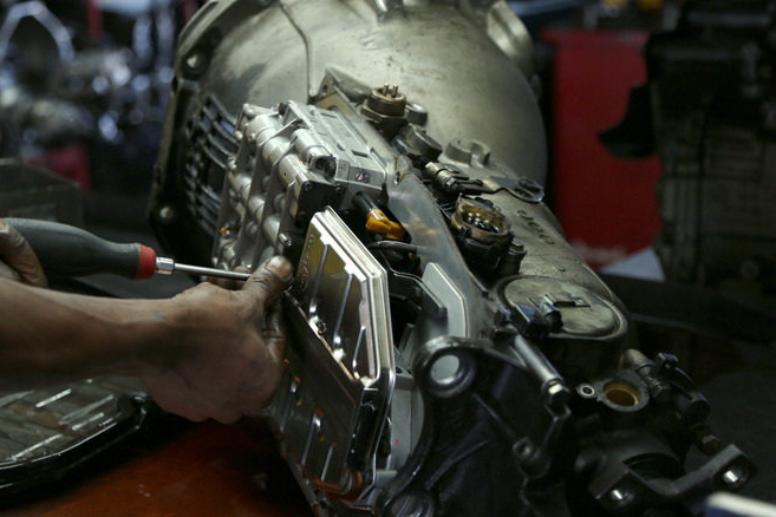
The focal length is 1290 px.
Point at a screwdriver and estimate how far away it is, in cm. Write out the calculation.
Position in the image: (99, 255)
Edges: (5, 220), (246, 279)
Size in pixels = sqrt((246 - 5)^2 + (279 - 220)^2) = 248 px
True size ≈ 18.0 cm
Distance from the camera = focal length * true size / size in pixels = 1290 * 18.0 / 248 = 93.6 cm
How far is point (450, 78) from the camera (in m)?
1.15
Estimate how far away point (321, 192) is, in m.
0.93
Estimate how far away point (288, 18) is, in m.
1.22
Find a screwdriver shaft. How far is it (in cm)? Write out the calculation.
Position in the image: (196, 269)
Edges: (156, 264), (250, 275)
Size in pixels = sqrt((250 - 156)^2 + (275 - 264)^2) = 95 px
True size ≈ 7.0 cm
Distance from the camera = focal length * true size / size in pixels = 1290 * 7.0 / 95 = 95.1 cm
